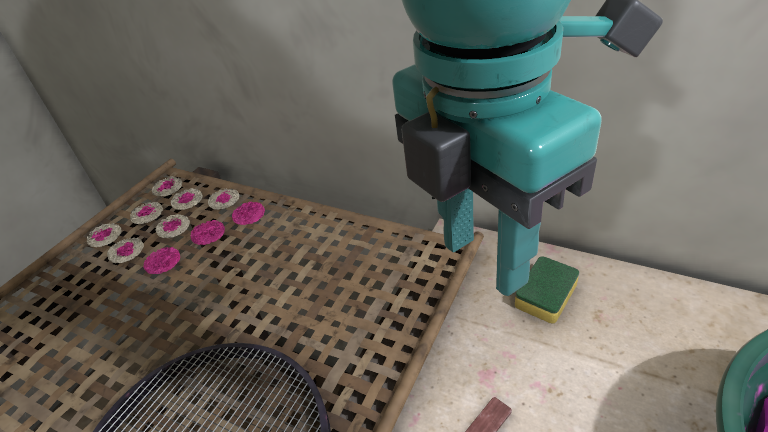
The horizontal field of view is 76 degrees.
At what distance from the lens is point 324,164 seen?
0.996 m

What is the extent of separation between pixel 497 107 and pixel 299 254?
672 millimetres

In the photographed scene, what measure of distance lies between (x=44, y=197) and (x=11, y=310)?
328 millimetres

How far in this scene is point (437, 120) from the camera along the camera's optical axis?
252 millimetres

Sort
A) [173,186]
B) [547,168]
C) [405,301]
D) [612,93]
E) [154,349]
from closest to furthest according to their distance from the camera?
[547,168], [612,93], [405,301], [173,186], [154,349]

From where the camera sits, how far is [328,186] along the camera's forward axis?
3.390 feet

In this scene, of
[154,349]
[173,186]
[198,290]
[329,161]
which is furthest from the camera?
[154,349]

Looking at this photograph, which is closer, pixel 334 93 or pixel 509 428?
pixel 509 428

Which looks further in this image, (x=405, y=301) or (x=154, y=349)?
(x=154, y=349)

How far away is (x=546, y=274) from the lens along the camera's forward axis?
0.753 metres

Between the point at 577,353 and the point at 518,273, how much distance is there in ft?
1.462

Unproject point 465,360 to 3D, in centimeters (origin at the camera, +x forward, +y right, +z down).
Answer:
(69.2, 11.4, 20.2)

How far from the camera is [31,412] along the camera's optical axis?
677 mm

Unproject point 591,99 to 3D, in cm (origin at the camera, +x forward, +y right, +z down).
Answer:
(67.3, 28.2, -15.9)

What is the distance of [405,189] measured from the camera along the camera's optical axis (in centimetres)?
93.9

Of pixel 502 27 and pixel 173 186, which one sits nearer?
pixel 502 27

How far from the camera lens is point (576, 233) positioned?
82.6cm

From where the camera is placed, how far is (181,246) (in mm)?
909

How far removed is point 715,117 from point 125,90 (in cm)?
114.8

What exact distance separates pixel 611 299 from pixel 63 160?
1.465 meters

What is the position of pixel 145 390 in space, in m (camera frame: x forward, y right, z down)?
(0.671, -0.323, 0.237)

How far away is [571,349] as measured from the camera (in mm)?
688

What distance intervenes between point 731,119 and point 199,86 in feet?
3.004
